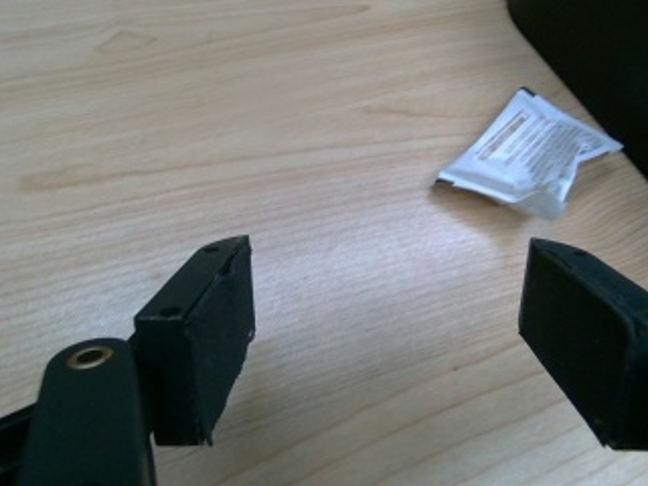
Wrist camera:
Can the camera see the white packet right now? yes
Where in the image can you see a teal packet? not in the image
